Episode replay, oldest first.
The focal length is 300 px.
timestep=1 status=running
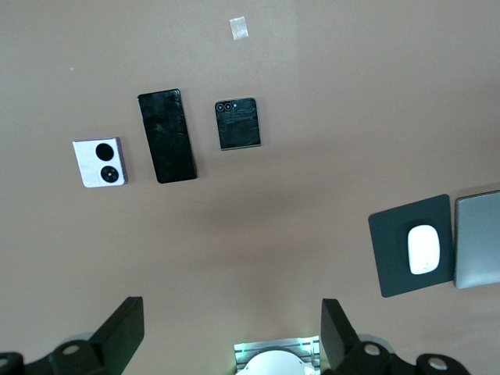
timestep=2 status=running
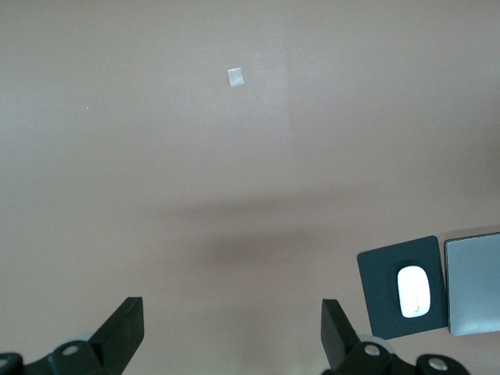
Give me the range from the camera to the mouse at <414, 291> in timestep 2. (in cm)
60.0 centimeters
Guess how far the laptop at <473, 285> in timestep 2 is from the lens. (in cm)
60.2 centimeters
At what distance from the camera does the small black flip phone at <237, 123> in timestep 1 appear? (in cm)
52.3 centimeters
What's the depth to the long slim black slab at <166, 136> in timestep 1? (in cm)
52.6 centimeters
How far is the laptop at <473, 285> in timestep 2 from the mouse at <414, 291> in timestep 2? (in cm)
12.1 centimeters
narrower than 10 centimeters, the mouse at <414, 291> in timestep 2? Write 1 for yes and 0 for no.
1
